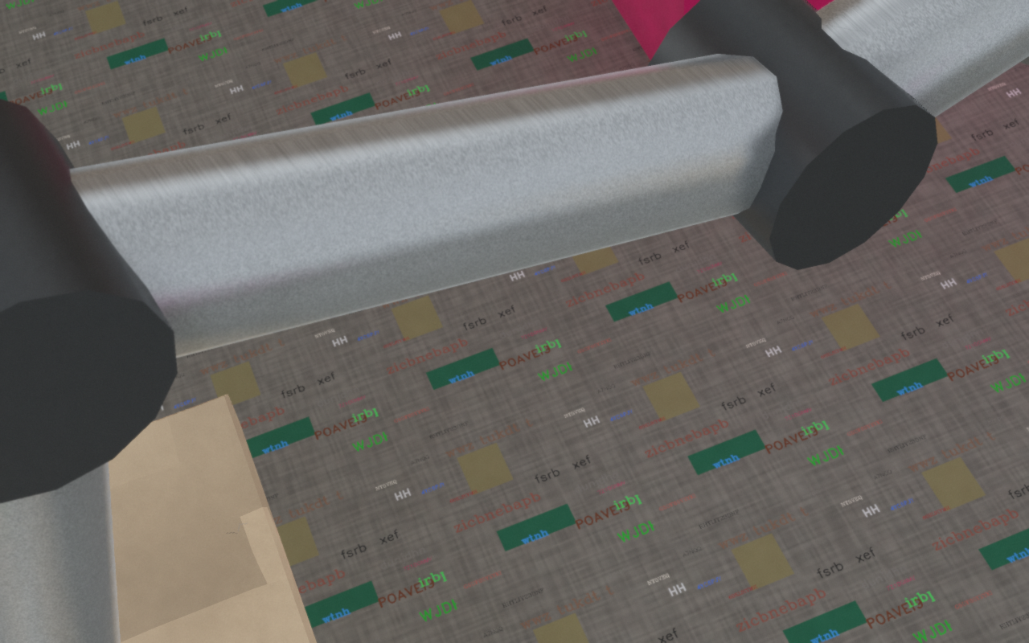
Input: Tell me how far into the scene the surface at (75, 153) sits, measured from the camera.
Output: 6.2 ft
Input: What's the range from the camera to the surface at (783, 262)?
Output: 1.4 ft
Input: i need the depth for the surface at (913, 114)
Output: 1.3 ft
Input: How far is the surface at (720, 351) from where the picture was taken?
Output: 5.4 ft
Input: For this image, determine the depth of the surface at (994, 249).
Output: 5.5 ft
